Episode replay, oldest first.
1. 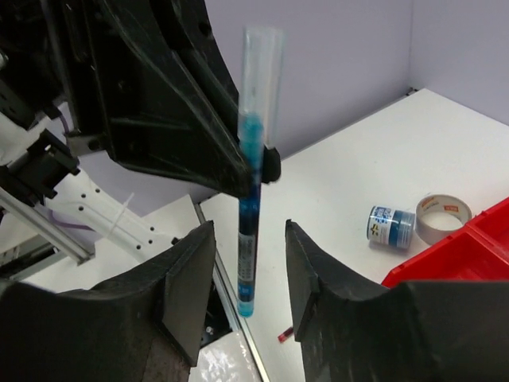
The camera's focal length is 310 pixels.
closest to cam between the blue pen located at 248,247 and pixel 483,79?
The blue pen located at 248,247.
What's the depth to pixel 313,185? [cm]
Roughly 73.1 cm.
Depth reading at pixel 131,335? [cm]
It's roughly 5.6 cm from the lens.
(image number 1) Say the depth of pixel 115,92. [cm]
14.7 cm.
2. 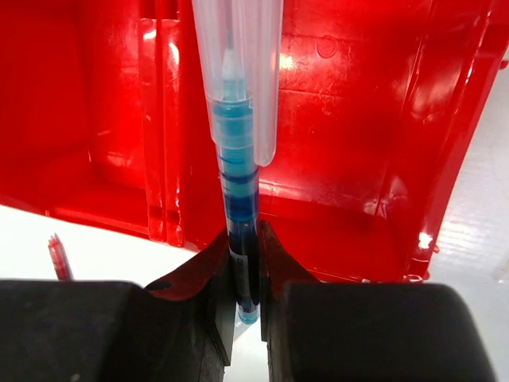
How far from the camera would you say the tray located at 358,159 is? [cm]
I'd estimate 19.6 cm.
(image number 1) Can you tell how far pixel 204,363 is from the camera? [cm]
I'd estimate 51.5 cm.
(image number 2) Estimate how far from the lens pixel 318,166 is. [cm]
Pixel 318,166 sits about 20.3 cm away.
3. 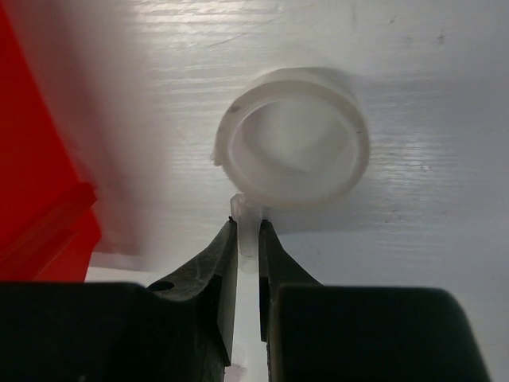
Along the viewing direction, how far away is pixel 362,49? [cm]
10.4 cm.
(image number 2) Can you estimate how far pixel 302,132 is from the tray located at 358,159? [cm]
About 4.0 cm, straight-line.
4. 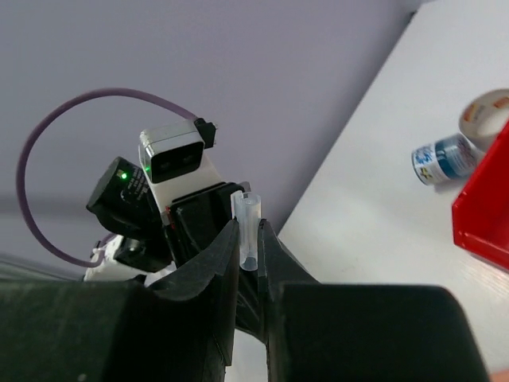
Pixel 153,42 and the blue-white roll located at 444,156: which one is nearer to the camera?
Going with the blue-white roll located at 444,156.
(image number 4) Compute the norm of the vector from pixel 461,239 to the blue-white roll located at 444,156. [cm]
roughly 12.9 cm
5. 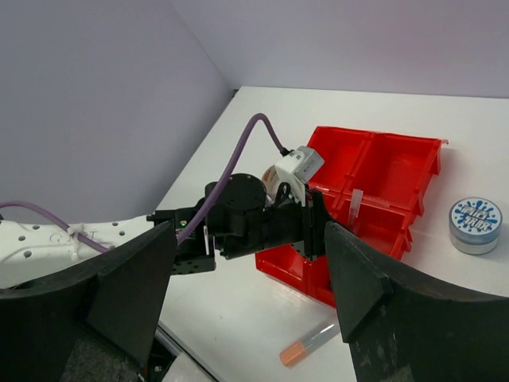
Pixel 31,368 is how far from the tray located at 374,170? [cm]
Looks like 60.4 cm.
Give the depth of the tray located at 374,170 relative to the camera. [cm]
60.1 cm or so.
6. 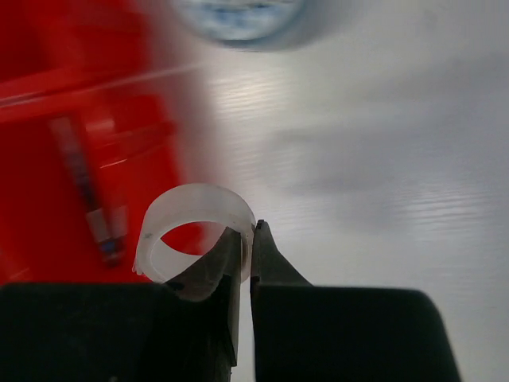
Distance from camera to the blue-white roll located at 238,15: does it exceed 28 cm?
no
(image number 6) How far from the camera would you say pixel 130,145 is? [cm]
18.7 cm from the camera.
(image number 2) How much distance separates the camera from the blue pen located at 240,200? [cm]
Looks like 8.7 cm.
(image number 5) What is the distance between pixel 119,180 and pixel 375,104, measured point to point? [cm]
It comes to 69.1 cm.
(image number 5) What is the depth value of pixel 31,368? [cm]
6.2 cm, roughly.
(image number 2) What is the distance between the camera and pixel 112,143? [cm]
Roughly 23.4 cm.
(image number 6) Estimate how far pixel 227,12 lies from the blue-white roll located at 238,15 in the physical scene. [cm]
That's roughly 0.8 cm.
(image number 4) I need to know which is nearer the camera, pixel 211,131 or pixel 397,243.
It looks like pixel 211,131 is nearer.
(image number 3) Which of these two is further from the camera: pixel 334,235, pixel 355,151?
It would be pixel 334,235.
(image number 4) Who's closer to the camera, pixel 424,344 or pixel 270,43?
Should be pixel 424,344.
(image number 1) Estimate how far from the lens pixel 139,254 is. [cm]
Approximately 48.4 cm.
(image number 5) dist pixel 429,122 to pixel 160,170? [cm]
72.4 cm
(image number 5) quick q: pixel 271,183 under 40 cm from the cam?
no
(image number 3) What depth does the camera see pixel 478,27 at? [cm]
Around 9.6 cm.
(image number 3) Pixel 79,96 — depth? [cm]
About 12.8 cm from the camera.
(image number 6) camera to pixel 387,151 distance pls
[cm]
It's 21.5 cm away.
